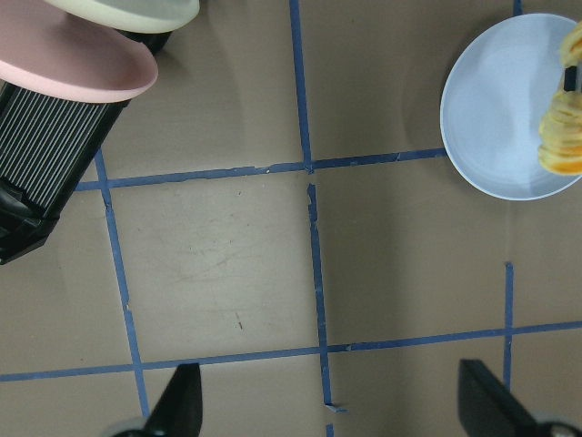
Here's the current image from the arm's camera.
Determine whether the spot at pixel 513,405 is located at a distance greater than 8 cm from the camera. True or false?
True.
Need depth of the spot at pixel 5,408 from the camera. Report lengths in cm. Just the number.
55.7
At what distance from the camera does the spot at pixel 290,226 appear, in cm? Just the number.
51.2
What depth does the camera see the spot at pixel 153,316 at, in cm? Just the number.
53.3
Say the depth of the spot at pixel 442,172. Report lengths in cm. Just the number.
50.3
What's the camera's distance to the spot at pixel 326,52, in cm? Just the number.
47.0
